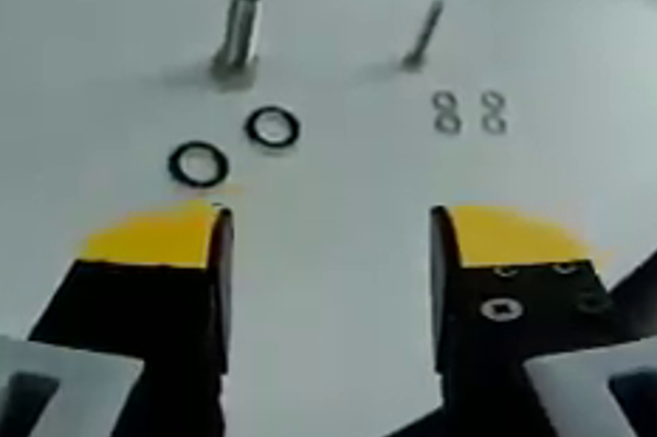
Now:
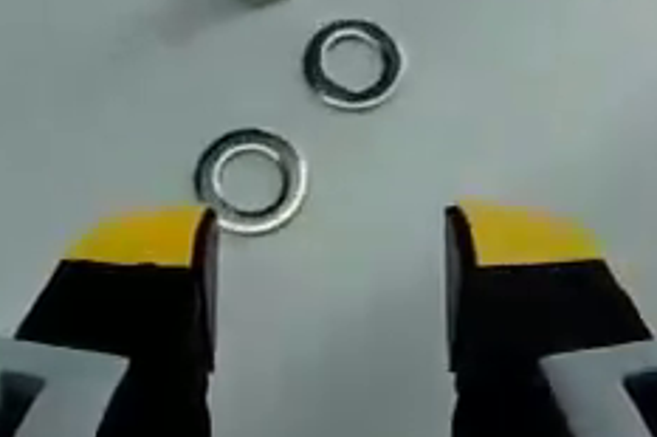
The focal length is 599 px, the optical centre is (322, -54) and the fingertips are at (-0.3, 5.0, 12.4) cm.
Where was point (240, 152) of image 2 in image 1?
[197, 153]
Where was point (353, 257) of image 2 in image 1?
[254, 241]
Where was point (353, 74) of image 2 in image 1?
[272, 134]
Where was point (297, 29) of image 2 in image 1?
[246, 105]
